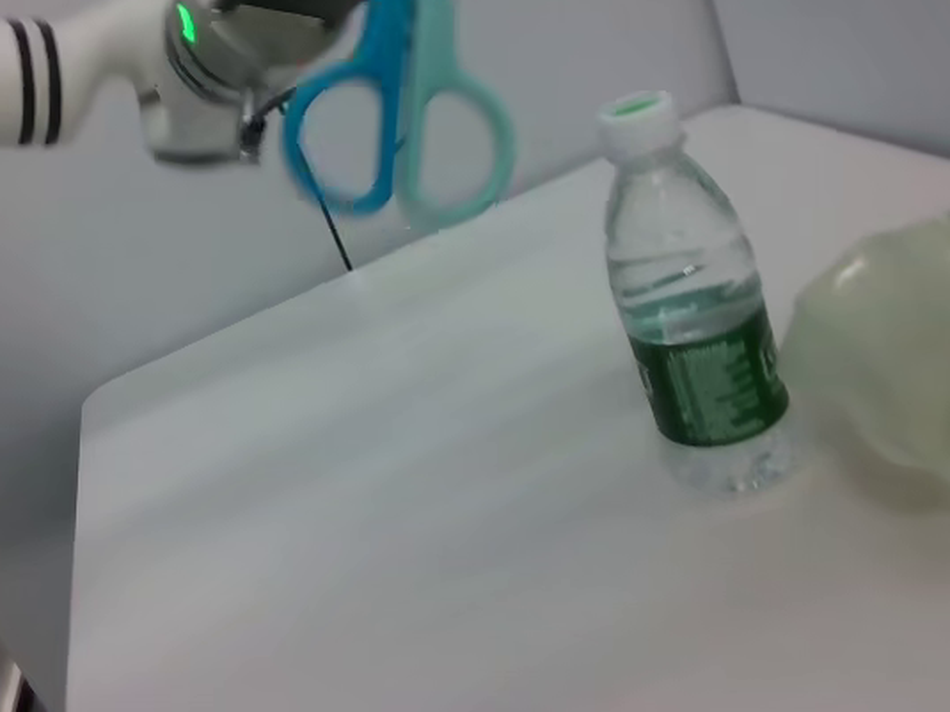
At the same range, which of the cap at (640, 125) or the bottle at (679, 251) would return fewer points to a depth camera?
the cap
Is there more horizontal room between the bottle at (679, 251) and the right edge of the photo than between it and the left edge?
no
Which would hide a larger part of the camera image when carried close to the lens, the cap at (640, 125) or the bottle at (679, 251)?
the bottle
